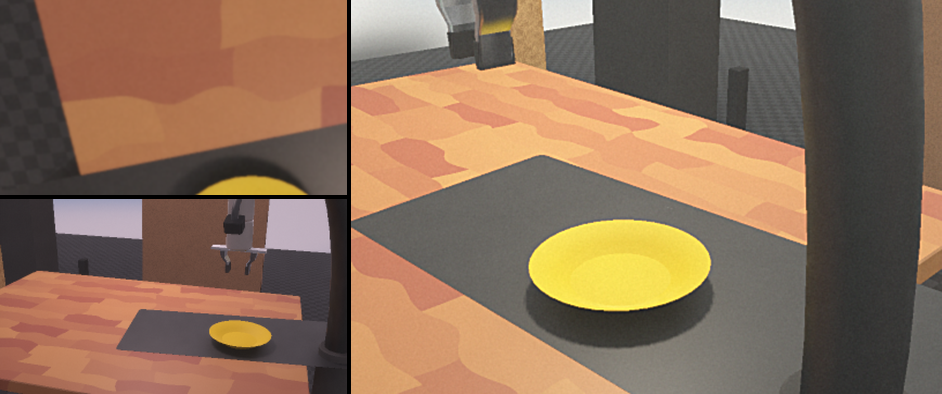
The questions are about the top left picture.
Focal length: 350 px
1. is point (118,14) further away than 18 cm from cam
Yes.
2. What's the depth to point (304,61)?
Maybe 31.0 cm.
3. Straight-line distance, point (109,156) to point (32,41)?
I'd say 91.7 cm.
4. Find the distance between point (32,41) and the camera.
It's roughly 118.5 cm from the lens.
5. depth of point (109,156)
That's 36.4 cm.
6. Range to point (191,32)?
Depth: 32.5 cm.
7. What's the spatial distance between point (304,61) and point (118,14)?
Straight line: 16.9 cm.
